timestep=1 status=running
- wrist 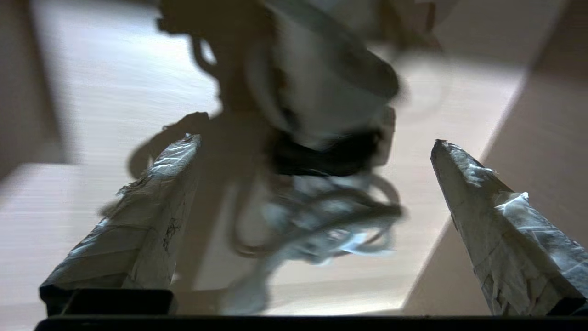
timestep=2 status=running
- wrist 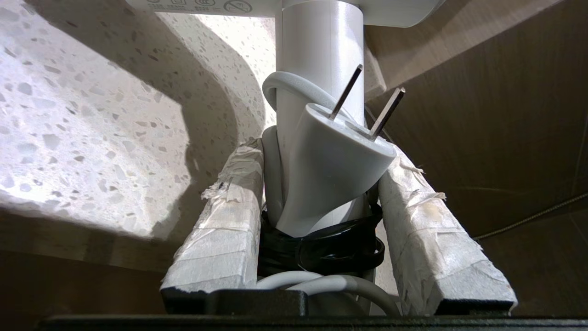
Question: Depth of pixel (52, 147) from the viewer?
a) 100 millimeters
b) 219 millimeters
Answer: a

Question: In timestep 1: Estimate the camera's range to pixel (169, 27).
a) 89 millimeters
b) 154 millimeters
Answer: b

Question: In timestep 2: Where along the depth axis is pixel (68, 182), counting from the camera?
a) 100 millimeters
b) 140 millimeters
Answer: a

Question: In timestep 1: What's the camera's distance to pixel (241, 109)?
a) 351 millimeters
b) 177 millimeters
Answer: b

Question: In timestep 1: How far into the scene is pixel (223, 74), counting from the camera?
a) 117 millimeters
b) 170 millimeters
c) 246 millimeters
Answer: b

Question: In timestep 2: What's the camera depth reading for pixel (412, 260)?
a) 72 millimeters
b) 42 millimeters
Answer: a

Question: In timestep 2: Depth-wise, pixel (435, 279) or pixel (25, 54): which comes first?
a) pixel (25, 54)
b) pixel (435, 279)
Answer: b

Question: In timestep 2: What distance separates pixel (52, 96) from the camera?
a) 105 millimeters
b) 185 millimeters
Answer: a

